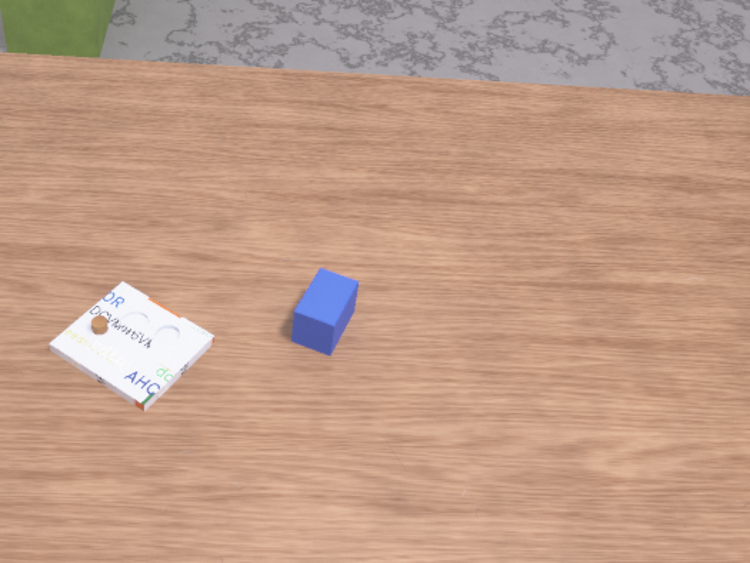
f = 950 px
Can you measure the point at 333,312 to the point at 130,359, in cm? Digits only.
17
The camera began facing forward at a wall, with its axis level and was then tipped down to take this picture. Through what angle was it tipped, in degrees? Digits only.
46
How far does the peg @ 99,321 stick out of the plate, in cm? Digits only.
1
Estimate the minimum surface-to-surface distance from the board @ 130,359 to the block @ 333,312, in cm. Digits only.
7
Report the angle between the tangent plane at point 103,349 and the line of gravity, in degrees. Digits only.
90
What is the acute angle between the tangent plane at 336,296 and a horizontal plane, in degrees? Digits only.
0
